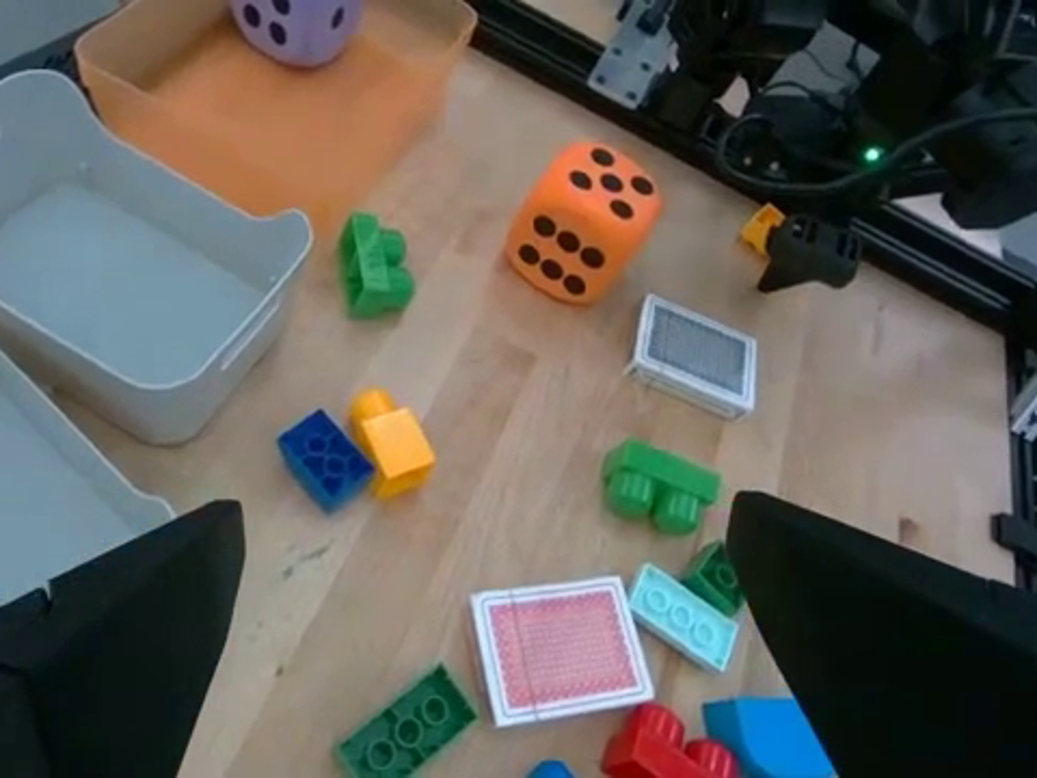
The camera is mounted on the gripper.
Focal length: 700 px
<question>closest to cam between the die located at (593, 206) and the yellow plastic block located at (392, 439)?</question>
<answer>The yellow plastic block, by the look of it.</answer>
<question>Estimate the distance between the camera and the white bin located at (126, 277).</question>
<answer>Roughly 16.9 inches from the viewpoint.</answer>
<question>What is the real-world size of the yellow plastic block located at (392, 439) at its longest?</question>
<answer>Somewhere around 2.3 inches.</answer>
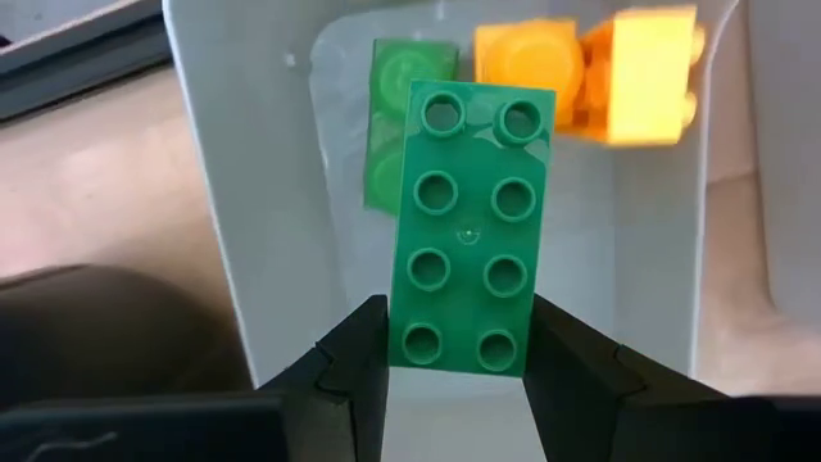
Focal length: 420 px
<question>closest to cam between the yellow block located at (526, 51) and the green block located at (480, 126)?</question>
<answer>The green block, by the look of it.</answer>
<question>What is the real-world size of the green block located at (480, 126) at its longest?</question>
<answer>Somewhere around 2.3 inches.</answer>
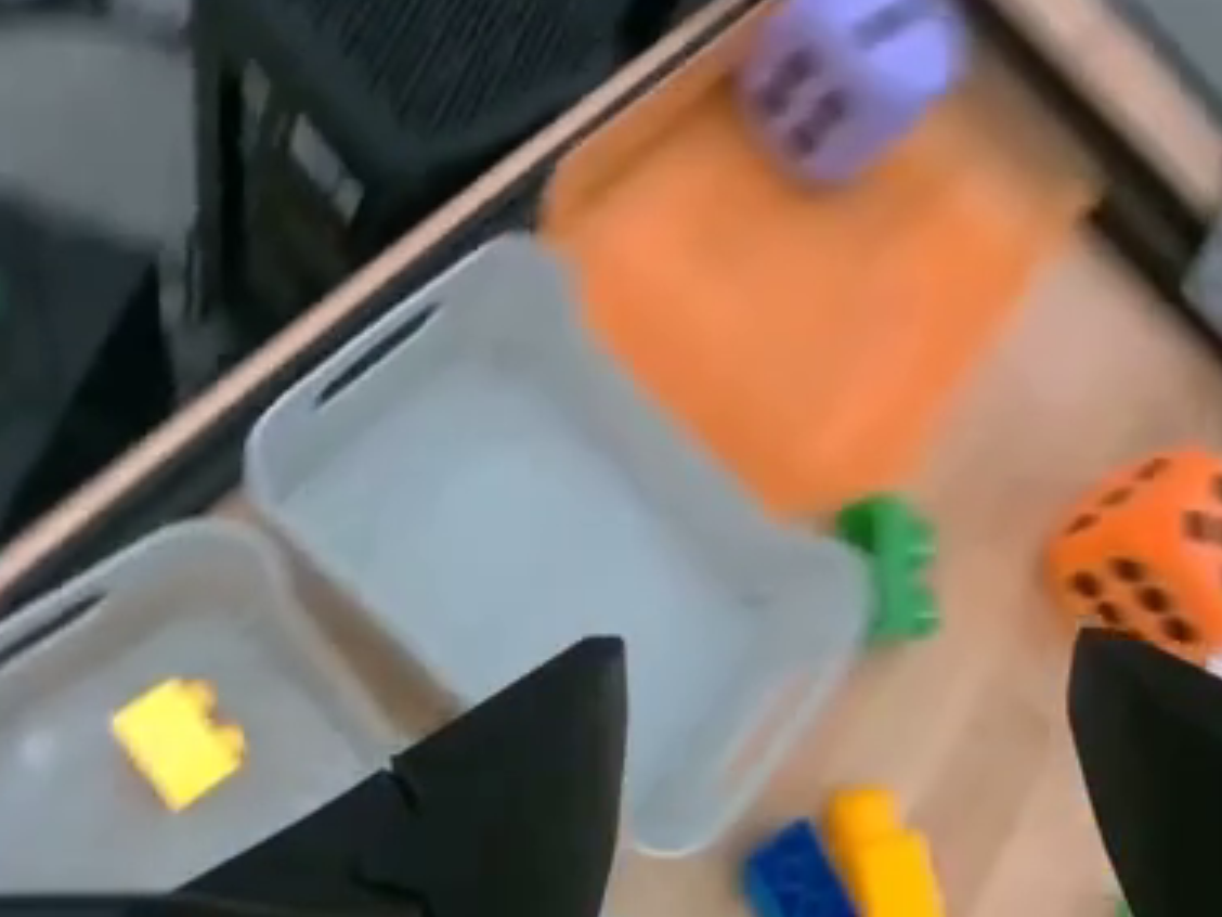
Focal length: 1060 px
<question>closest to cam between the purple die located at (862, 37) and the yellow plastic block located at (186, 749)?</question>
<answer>The yellow plastic block, by the look of it.</answer>
